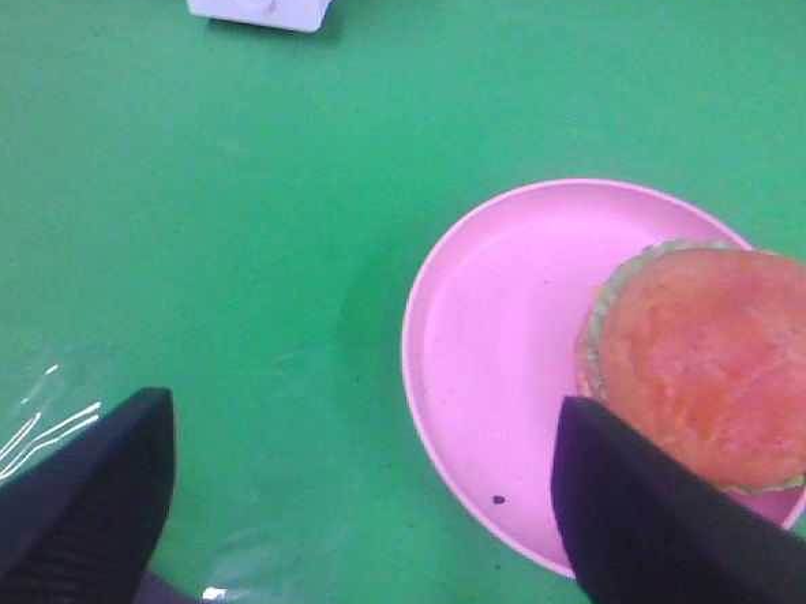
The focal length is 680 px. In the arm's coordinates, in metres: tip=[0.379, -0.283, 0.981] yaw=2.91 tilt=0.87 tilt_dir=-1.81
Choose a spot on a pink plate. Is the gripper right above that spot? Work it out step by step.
Pink plate: pixel (491, 329)
Going straight down, the gripper lands at: (358, 570)
Error right in the image ≈ 0.074 m
Error up in the image ≈ 0.120 m
Image right, in the arm's axes = (cos(yaw), sin(yaw)) = (cos(2.91), sin(2.91)) = (-0.973, 0.230)
Image up, in the arm's axes = (-sin(yaw), cos(yaw)) = (-0.230, -0.973)
Move = error right * image right + error up * image up = 0.074 * (-0.973, 0.230) + 0.120 * (-0.230, -0.973) = (-0.100, -0.100) m
New position = tip + move = (0.379, -0.283) + (-0.100, -0.100) = (0.279, -0.383) m
Length of the move = sqrt((-0.100)^2 + (-0.100)^2) = 0.141 m
Lined up (within 0.02 m)? 0.141 >= 0.02, so no
